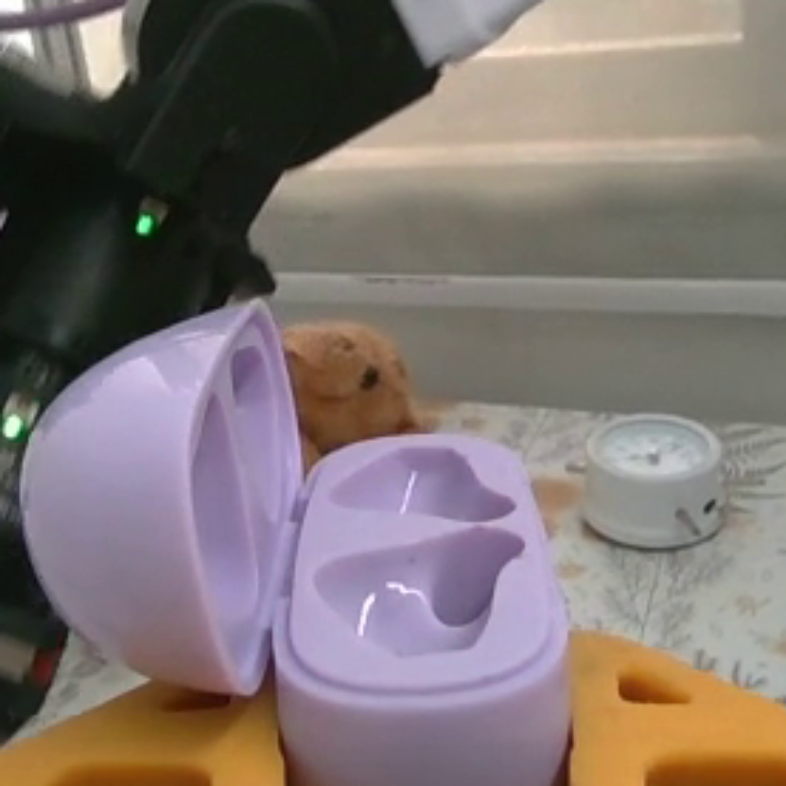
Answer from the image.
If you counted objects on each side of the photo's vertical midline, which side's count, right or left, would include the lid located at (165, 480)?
Left.
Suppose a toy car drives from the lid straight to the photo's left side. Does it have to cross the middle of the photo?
No.
